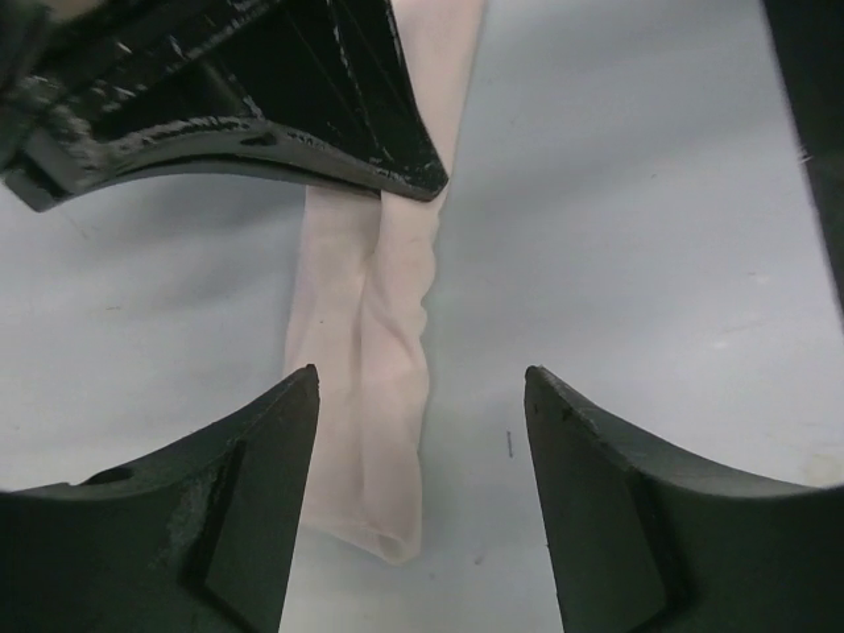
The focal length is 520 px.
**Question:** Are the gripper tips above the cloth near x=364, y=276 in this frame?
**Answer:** No.

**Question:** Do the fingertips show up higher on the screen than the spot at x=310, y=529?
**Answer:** Yes.

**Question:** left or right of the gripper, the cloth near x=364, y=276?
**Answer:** It's left for the cloth near x=364, y=276.

